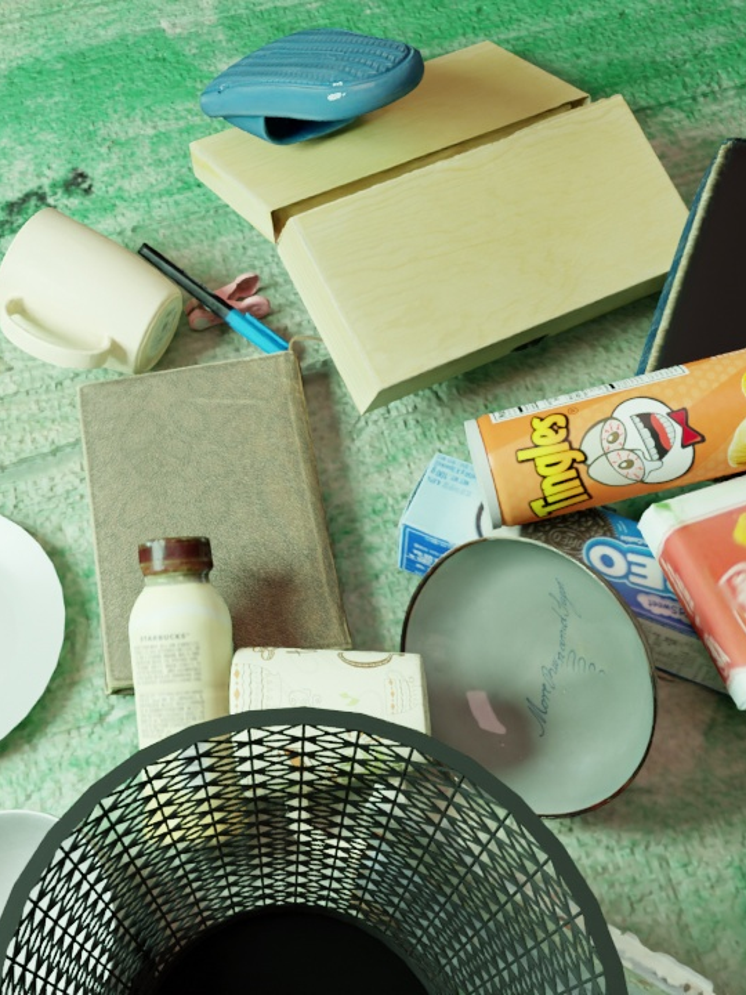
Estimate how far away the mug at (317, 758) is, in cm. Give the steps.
Edge pixels: (230, 713), (428, 713)
Real size ~ 10.5 cm
Size in pixels = 428 - 230 = 198 px
Focal length ~ 1270 px
Distance = focal length * real size / size in pixels = 1270 * 10.5 / 198 = 67.3 cm
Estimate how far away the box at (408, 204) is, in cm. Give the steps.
Edge pixels: (288, 273), (640, 125)
Real size ~ 25.1 cm
Size in pixels = sqrt((640 - 288)**2 + (273 - 125)**2) = 382 px
Distance = focal length * real size / size in pixels = 1270 * 25.1 / 382 = 83.4 cm
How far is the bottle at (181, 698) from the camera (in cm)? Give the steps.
Edge pixels: (176, 538), (191, 840)
Real size ~ 16.3 cm
Size in pixels = sqrt((191 - 176)**2 + (840 - 538)**2) = 302 px
Distance = focal length * real size / size in pixels = 1270 * 16.3 / 302 = 68.5 cm
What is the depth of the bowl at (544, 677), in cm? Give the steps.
Edge pixels: (536, 541), (536, 814)
Real size ~ 14.5 cm
Size in pixels = 814 - 541 = 273 px
Distance = focal length * real size / size in pixels = 1270 * 14.5 / 273 = 67.5 cm
